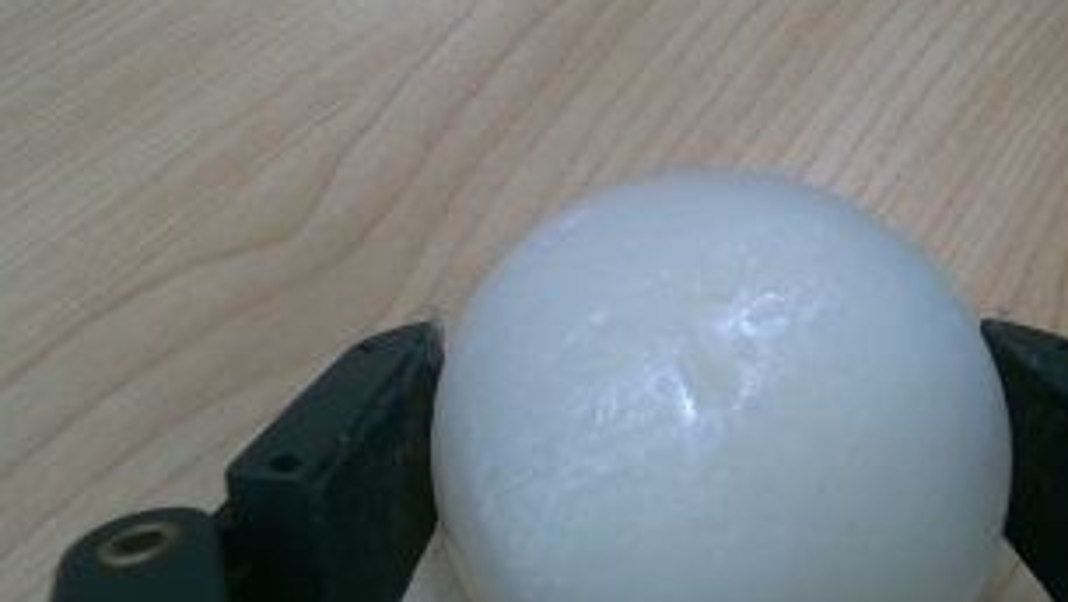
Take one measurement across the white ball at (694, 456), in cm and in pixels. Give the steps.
True size ≈ 5.7 cm
Opposite edges: (435, 456), (1006, 456)
Size in pixels = 1006 − 435 = 571 px
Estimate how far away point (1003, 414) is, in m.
0.078
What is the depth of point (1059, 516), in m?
0.080
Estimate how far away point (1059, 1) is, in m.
0.150
